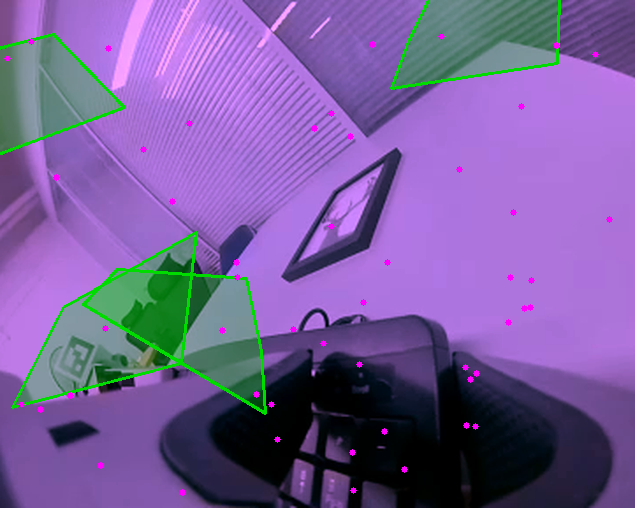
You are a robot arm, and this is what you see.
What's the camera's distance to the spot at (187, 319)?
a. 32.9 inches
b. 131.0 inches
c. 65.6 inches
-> c.
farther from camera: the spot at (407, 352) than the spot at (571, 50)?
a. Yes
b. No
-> b.
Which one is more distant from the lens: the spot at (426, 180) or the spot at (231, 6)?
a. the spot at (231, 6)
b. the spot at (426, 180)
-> a.
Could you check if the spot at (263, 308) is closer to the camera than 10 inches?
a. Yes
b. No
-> b.
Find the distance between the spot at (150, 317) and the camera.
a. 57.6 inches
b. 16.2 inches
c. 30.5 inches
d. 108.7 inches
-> d.
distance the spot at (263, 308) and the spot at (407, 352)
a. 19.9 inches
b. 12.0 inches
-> b.
